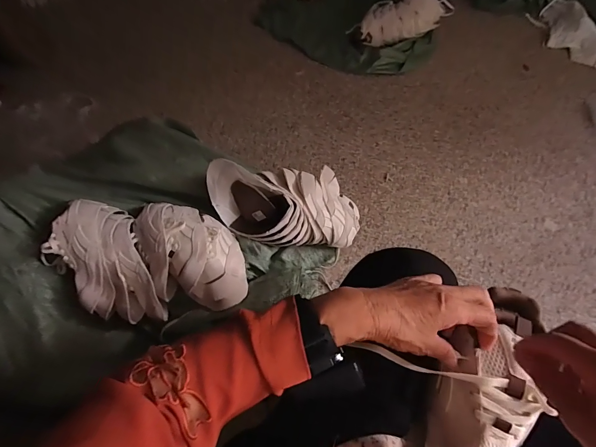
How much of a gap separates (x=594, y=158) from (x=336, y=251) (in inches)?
34.93

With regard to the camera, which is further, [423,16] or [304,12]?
[304,12]

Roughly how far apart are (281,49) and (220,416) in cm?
141.5

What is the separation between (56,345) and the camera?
587 millimetres

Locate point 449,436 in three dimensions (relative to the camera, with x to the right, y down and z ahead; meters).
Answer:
(0.150, 0.212, 0.323)

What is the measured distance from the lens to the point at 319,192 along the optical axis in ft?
2.559

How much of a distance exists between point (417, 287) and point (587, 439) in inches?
6.09

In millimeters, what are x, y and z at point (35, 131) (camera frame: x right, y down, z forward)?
(-810, -283, 1003)

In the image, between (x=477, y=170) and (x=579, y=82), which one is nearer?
(x=477, y=170)

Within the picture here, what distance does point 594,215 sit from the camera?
92.2cm

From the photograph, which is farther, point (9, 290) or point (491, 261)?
point (491, 261)

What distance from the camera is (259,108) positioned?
1.200 metres

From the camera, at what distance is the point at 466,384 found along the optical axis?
0.332 metres

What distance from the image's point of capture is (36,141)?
990 mm

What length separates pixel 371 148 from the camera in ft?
3.523

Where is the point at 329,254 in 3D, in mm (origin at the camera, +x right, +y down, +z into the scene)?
(84, 80, 856)

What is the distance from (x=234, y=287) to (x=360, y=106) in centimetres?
85.2

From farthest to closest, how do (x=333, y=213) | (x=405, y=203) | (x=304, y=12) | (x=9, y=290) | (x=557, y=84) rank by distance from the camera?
(x=304, y=12) → (x=557, y=84) → (x=405, y=203) → (x=333, y=213) → (x=9, y=290)

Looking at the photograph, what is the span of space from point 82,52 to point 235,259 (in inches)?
45.46

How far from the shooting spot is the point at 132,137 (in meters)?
0.767

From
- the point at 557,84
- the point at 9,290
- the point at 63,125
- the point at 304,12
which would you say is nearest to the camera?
the point at 9,290

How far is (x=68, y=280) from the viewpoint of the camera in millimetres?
610

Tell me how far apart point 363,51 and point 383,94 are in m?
0.224
